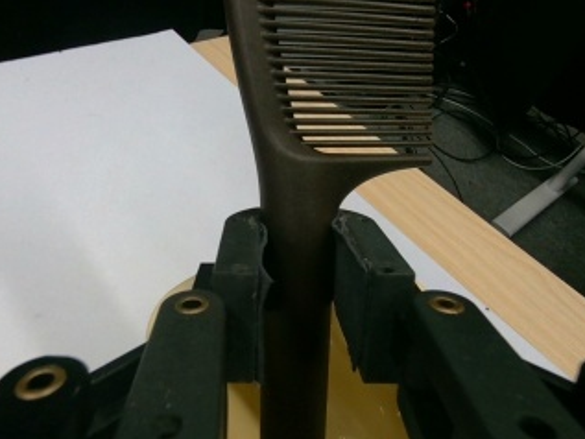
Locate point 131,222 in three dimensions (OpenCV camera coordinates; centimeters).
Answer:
(-10.6, 0.2, 25.7)

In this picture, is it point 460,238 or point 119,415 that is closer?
point 119,415

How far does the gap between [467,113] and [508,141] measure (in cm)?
19.6

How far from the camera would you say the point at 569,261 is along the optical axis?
1.31m

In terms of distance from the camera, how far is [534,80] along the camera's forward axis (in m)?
1.32

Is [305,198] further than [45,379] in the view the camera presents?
Yes

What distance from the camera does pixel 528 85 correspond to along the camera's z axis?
1.34 m

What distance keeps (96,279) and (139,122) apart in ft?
0.49

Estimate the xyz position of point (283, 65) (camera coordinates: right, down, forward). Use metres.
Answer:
(-0.002, -0.036, 0.094)

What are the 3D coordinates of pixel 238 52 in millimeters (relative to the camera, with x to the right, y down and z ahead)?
(-13, -39, 94)

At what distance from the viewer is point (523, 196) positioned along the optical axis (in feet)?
4.89

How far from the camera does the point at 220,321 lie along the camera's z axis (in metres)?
0.07

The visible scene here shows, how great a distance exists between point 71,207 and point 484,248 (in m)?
0.31

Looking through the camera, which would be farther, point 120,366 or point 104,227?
point 104,227

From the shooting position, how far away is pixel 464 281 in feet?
1.01

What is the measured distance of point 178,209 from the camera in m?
0.27

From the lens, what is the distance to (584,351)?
290mm

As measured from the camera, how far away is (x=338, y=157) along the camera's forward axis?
9.5 cm

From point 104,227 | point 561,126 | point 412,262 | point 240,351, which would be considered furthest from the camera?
point 561,126

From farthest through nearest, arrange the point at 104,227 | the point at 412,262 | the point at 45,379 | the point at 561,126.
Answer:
1. the point at 561,126
2. the point at 412,262
3. the point at 104,227
4. the point at 45,379

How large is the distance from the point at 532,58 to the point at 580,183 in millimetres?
571

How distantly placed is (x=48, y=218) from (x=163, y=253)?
7.8 cm

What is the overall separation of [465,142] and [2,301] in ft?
5.57
